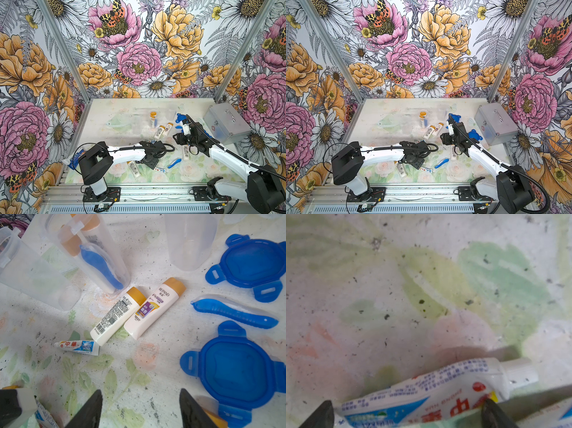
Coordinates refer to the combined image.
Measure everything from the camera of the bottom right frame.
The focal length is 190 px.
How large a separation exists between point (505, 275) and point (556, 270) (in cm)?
2.2

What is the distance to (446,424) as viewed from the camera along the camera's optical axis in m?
0.117

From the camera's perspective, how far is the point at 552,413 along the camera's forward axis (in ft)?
0.338

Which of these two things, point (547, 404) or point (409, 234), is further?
point (547, 404)

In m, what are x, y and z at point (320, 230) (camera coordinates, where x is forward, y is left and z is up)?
(0.081, 0.050, 0.039)

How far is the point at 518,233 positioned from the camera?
0.279ft

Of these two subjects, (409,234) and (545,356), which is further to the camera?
(545,356)

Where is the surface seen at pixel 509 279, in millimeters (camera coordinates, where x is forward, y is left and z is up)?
(91, -37, 18)

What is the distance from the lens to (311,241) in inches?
3.25

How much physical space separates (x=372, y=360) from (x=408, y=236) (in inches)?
2.45

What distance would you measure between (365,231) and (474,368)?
0.079m

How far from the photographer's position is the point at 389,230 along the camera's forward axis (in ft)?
0.270

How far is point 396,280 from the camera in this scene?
0.090 m

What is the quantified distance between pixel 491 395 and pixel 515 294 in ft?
0.151

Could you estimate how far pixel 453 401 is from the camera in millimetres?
95

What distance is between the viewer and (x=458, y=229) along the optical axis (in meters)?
0.083
